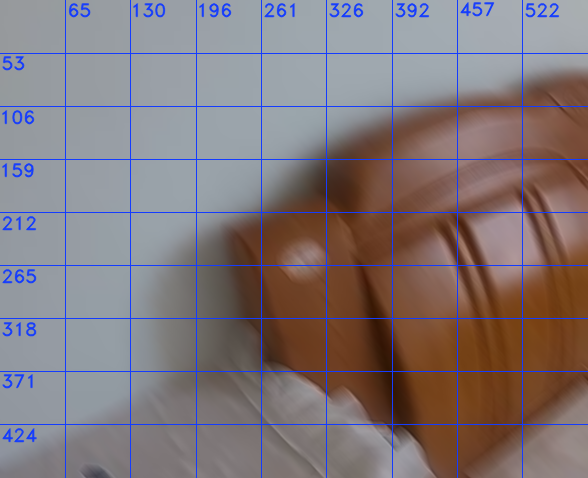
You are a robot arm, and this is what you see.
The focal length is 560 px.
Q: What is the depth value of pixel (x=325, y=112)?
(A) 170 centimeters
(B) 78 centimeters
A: B
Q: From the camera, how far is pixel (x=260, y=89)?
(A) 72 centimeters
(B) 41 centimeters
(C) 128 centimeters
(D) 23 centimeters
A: A
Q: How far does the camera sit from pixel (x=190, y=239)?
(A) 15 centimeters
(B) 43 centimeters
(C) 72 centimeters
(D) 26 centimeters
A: C
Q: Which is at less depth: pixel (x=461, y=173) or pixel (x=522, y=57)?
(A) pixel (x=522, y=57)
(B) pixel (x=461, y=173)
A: B
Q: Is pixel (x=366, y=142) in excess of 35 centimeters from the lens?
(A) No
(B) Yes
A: B
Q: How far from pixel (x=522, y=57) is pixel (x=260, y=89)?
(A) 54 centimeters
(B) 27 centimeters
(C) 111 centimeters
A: A
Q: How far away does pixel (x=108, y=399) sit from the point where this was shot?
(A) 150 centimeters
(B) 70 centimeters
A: B
